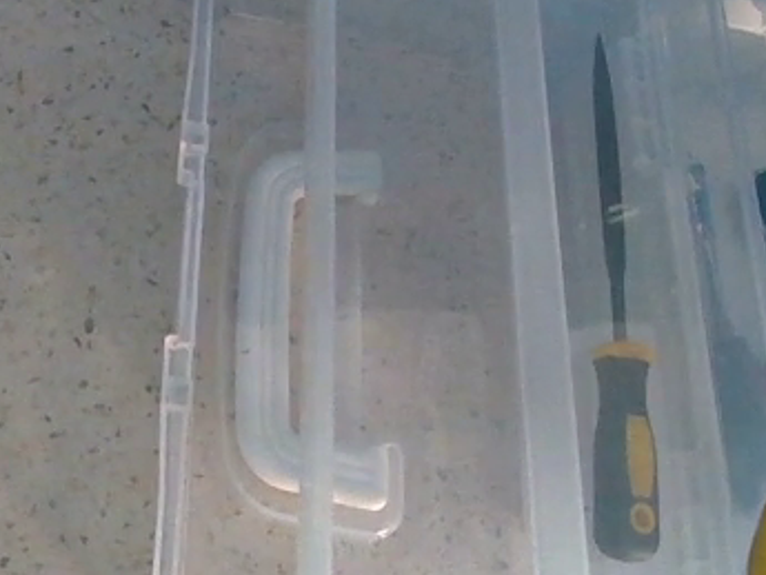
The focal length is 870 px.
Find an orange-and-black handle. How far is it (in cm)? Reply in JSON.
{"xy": [625, 445], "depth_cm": 24.3}
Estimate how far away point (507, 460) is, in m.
0.322
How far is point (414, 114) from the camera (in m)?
0.361
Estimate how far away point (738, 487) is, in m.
0.224
